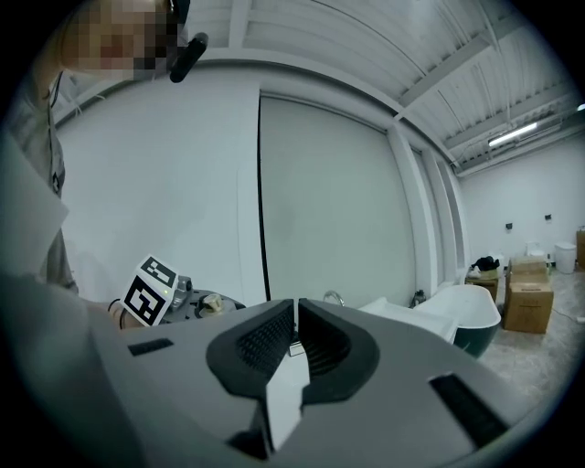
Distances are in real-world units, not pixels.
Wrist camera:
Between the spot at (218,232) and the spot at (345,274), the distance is 80.2 cm.
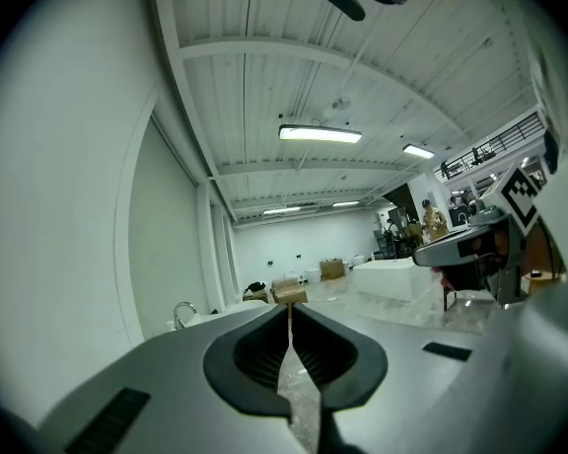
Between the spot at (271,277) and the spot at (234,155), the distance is 388.5 cm.
